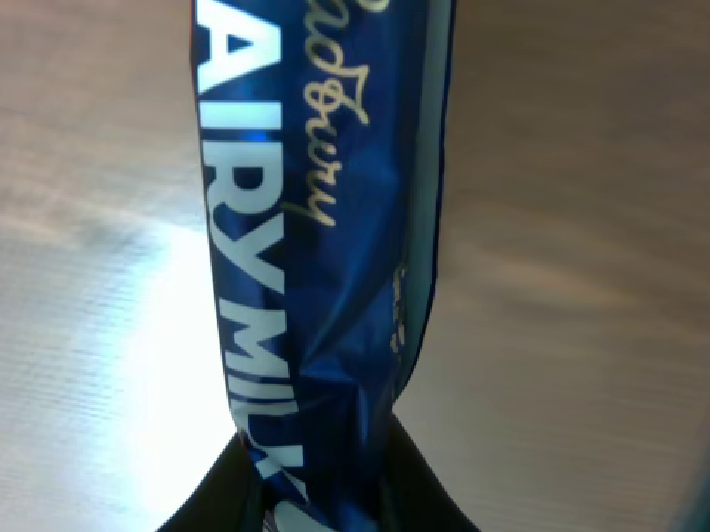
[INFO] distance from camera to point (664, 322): 17.7 cm
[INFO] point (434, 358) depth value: 17.4 cm
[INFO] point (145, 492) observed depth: 18.3 cm
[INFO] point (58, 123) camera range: 13.8 cm
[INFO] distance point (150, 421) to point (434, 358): 10.7 cm
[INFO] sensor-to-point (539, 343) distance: 17.6 cm
